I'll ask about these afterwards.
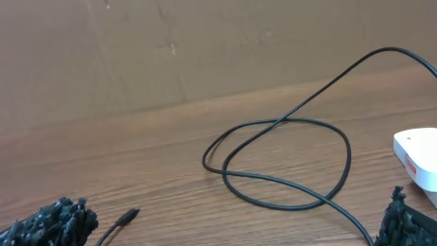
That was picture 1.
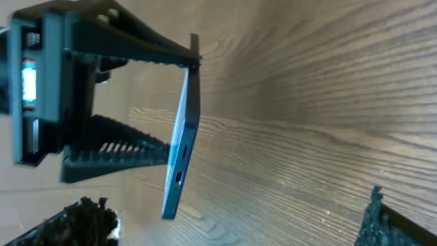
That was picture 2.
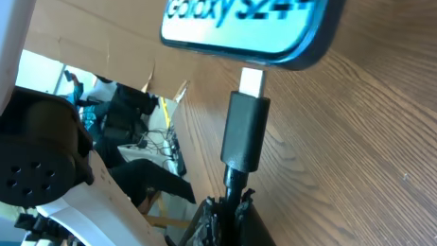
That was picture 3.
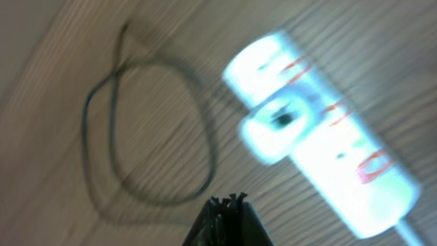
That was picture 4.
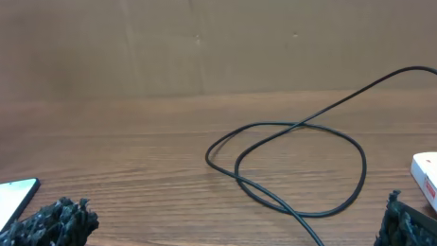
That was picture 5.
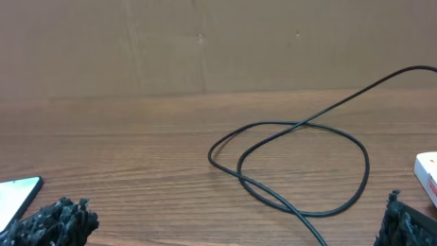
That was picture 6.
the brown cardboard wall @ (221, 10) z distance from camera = 57.4 centimetres
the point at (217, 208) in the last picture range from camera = 35.8 centimetres
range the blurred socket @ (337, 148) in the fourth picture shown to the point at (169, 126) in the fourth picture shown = 20.3 centimetres
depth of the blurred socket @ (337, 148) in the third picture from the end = 26.6 centimetres
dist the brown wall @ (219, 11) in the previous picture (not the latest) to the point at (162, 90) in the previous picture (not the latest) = 21.2 centimetres
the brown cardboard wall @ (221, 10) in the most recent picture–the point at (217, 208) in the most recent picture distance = 37.9 centimetres
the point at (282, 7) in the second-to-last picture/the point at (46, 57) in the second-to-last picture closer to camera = the point at (282, 7) in the second-to-last picture
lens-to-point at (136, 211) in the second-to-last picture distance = 37.4 centimetres
